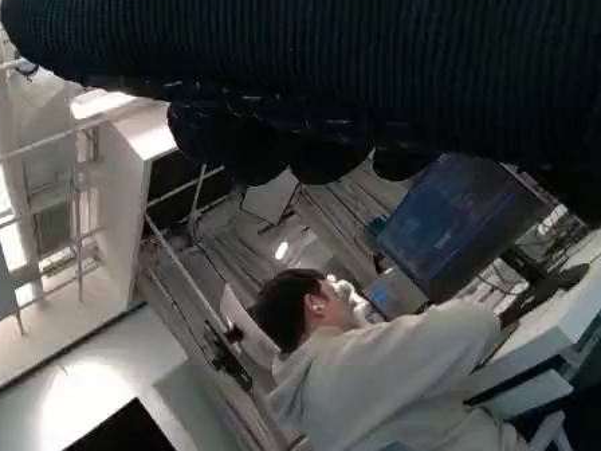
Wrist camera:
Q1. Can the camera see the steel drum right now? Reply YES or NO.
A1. NO

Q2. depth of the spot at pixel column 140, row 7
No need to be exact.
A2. 77 millimeters

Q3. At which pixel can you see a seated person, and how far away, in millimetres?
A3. column 392, row 384, 1034 millimeters

